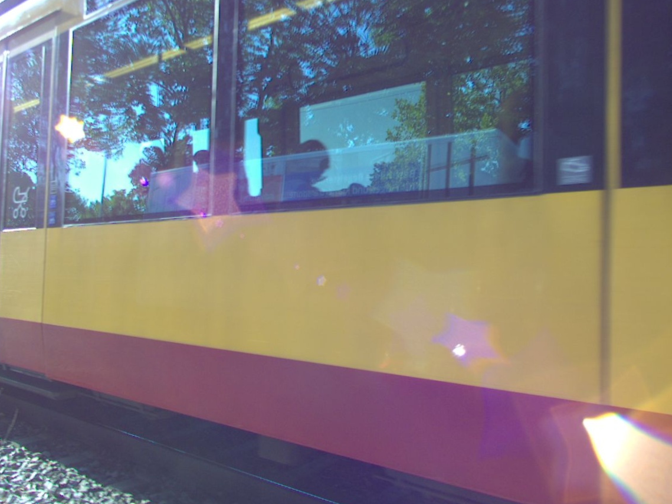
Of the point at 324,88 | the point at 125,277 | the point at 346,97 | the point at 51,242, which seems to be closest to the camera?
the point at 346,97

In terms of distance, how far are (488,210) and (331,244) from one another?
669mm

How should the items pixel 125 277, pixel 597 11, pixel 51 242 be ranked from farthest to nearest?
pixel 51 242 > pixel 125 277 > pixel 597 11

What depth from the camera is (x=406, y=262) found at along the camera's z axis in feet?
7.62

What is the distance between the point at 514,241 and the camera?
6.84 feet

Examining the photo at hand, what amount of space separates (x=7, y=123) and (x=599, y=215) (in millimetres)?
4162

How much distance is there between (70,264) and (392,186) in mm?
2373

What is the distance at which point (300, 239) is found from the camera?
2.66 metres

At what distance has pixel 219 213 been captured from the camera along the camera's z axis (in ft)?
9.64

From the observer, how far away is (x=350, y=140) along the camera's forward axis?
261 cm

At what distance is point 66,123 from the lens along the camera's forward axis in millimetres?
3769

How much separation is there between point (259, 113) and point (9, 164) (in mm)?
2596

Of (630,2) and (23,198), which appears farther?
(23,198)

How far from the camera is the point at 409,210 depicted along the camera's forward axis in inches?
91.7

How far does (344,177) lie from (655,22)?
1.16 metres

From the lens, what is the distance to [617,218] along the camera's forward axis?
6.37 ft

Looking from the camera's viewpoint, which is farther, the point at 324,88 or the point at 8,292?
the point at 8,292

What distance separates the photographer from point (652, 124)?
1897 millimetres

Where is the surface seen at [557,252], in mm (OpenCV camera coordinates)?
(708, 3, 2019)

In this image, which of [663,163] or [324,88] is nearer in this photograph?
[663,163]

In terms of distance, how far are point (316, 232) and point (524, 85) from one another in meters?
0.98

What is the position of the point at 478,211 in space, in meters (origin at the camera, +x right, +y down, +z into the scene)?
(0.50, -0.14, 2.18)

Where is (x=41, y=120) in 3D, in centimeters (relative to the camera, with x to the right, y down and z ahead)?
(-208, -91, 393)
